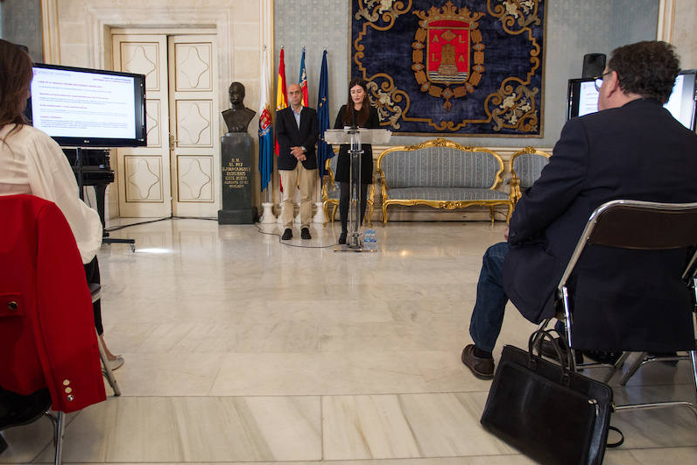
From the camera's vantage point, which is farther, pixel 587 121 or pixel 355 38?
pixel 355 38

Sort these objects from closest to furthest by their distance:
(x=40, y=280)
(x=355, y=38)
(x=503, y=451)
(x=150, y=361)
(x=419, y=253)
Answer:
(x=40, y=280) → (x=503, y=451) → (x=150, y=361) → (x=419, y=253) → (x=355, y=38)

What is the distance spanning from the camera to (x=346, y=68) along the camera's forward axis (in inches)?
271

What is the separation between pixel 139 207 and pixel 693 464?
7.00 m

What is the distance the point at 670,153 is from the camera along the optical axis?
1.49 meters

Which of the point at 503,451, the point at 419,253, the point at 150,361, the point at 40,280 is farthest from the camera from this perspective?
the point at 419,253

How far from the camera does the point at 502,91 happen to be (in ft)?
23.2

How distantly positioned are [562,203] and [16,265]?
1501 mm

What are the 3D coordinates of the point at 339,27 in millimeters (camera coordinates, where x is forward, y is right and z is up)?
(6825, -120, 2678)

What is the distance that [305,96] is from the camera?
6.67 metres

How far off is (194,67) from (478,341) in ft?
20.3

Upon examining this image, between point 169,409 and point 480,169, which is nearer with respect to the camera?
point 169,409

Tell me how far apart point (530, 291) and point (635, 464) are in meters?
0.56

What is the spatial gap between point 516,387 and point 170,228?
541 centimetres

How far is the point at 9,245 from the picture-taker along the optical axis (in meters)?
1.30

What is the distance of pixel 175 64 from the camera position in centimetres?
708

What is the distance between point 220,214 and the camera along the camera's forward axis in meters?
6.62

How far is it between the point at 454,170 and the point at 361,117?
2.44 m

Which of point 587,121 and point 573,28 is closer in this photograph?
point 587,121

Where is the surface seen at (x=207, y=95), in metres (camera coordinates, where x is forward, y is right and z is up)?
(7.11, -1.93, 1.86)

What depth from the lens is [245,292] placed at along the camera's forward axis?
11.0 ft

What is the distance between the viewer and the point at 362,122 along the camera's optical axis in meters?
4.81

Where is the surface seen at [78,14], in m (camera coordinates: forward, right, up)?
(6.66, -3.46, 2.79)
